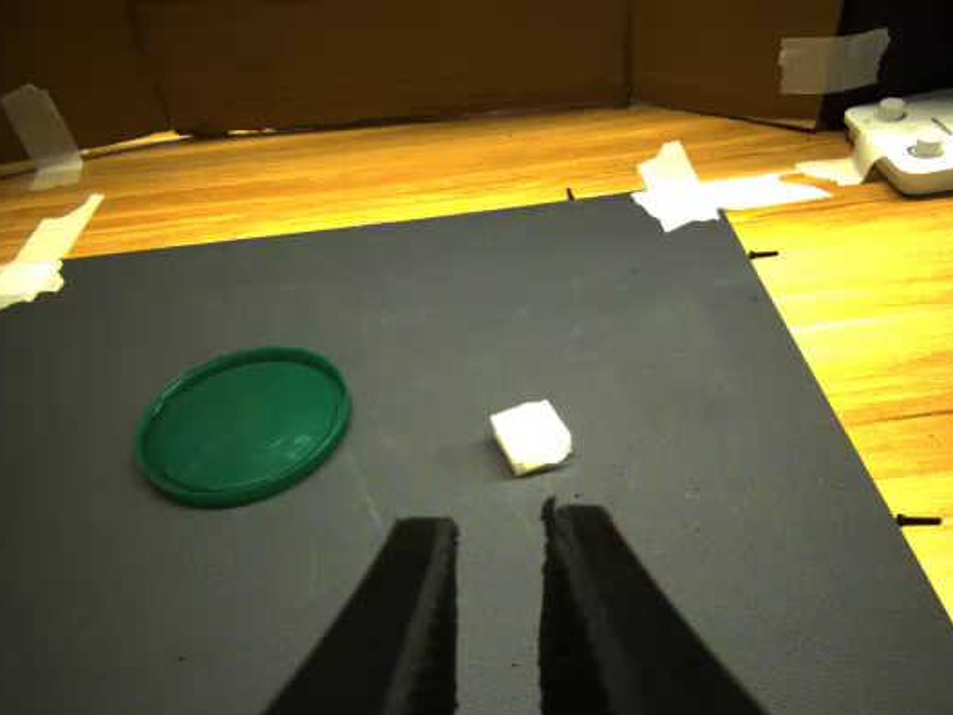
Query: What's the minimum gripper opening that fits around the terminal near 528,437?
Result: 2.3 centimetres
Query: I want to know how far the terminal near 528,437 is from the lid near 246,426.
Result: 10.2 centimetres
